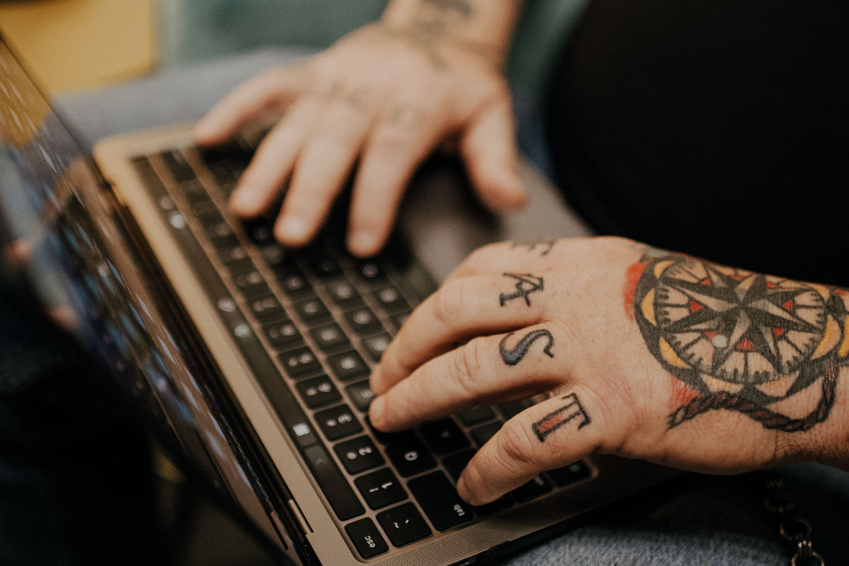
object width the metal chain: 11 millimetres
